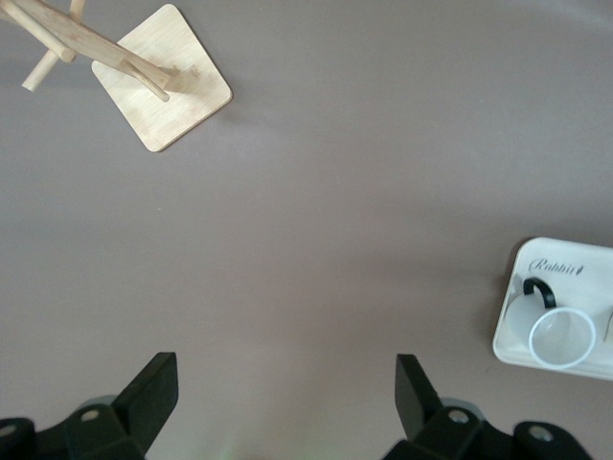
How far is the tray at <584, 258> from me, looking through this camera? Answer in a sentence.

It's roughly 60.0 cm from the lens.

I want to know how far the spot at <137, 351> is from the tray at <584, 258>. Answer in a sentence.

They're about 77.8 cm apart.

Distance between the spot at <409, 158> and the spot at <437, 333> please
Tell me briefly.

30.2 cm

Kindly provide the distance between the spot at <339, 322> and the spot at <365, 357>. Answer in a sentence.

They're about 8.1 cm apart.

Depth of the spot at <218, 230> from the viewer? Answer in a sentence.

Its depth is about 61.5 cm.

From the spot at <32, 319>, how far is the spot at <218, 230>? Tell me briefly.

Just about 38.1 cm.

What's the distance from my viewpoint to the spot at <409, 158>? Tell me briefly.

58.4 cm or so.

